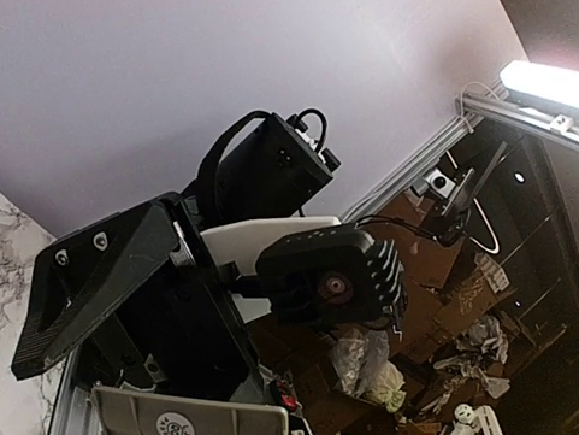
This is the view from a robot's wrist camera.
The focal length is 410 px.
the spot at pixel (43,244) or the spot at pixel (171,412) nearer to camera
spot at pixel (171,412)

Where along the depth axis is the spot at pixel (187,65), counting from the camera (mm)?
615

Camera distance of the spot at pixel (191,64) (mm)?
616

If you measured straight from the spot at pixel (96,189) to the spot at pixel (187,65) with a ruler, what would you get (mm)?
261

